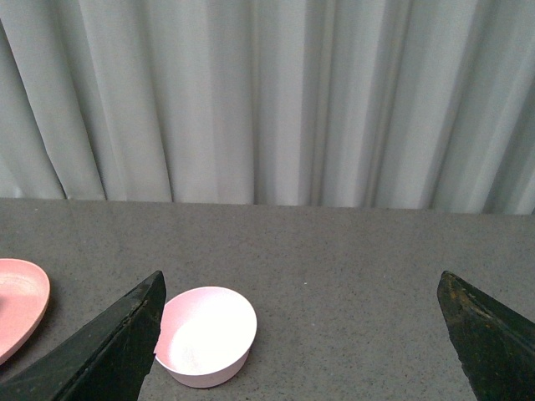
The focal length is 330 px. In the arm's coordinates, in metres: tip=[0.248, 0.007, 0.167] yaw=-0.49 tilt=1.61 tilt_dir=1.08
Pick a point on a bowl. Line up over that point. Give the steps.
Bowl: pixel (206, 335)
Going straight down, the gripper lands: below the image
Offset right in the image ~ -0.093 m
Offset up in the image ~ 0.218 m
Image right, in the arm's axes = (cos(yaw), sin(yaw)) = (cos(-0.49), sin(-0.49)) = (0.882, -0.471)
Image up, in the arm's axes = (-sin(yaw), cos(yaw)) = (0.471, 0.882)
Move = offset right * image right + offset up * image up = -0.093 * (0.882, -0.471) + 0.218 * (0.471, 0.882) = (0.021, 0.236) m
New position = tip + move = (0.248, 0.007) + (0.021, 0.236) = (0.269, 0.243) m
Distance to move = sqrt(0.021**2 + 0.236**2) = 0.237 m
Already lined up (within 0.02 m)? 0.237 >= 0.02, so no
